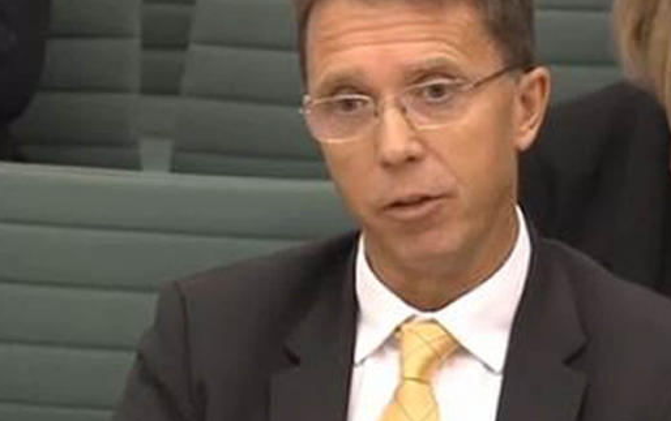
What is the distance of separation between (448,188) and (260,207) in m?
1.60

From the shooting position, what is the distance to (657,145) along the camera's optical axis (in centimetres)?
637

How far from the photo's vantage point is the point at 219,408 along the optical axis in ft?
16.8

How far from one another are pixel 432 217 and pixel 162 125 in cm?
508

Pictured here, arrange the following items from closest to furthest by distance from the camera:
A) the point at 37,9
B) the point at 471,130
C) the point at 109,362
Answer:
the point at 471,130 → the point at 109,362 → the point at 37,9

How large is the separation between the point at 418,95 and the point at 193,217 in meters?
1.64

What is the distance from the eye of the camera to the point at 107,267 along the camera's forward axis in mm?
6652

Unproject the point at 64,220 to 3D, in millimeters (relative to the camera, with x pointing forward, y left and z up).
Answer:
(6669, 333, -13)

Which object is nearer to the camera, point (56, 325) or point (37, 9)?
point (56, 325)

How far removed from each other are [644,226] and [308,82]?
1.26m

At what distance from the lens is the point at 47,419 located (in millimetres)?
6682

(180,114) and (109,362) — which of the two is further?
(180,114)

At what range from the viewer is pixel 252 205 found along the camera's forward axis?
6592 millimetres

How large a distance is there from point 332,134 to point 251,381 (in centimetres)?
29

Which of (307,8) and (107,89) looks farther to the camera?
(107,89)

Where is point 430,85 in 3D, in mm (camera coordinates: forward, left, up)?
(4993, -87, 115)

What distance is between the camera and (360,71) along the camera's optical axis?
498cm

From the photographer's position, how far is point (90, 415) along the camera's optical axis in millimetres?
6650

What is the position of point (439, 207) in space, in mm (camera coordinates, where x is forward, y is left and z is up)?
(5003, -96, 2)

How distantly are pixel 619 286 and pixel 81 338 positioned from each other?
1557mm

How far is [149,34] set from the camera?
32.7ft

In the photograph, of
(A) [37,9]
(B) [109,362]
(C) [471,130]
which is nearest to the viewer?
(C) [471,130]

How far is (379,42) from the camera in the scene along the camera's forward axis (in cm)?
498
